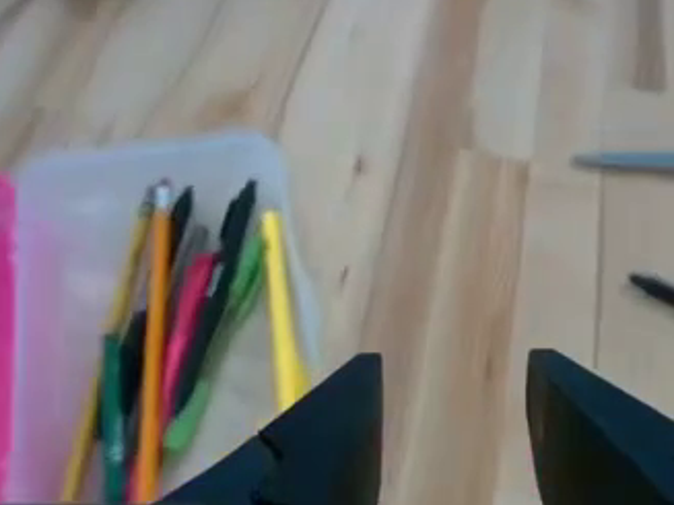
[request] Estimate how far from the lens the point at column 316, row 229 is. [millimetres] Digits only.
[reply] 382
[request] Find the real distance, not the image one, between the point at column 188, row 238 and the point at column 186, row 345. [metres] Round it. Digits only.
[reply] 0.07
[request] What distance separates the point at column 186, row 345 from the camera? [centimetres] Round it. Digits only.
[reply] 32
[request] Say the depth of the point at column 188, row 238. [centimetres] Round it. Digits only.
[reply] 37
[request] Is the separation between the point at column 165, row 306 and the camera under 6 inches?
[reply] No
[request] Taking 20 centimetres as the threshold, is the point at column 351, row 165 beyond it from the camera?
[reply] Yes
